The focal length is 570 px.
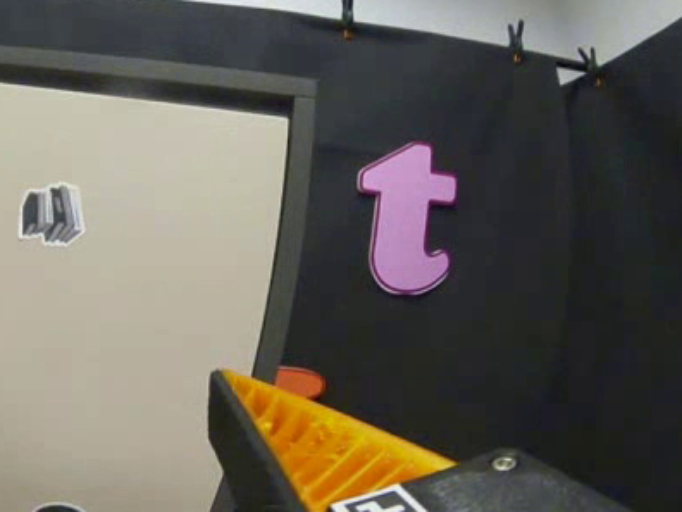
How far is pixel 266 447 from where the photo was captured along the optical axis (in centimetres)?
12.3

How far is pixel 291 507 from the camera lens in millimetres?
103

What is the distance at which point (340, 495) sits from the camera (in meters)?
0.108

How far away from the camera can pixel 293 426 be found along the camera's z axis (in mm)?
132
